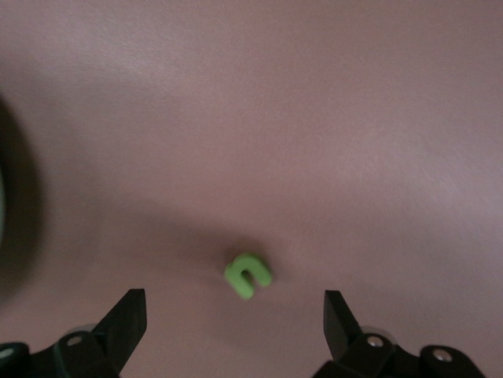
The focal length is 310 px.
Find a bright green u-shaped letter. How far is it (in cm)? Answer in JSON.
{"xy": [240, 277], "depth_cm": 19.1}
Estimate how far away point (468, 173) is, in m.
0.18
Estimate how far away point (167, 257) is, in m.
0.20
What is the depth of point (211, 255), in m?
0.20
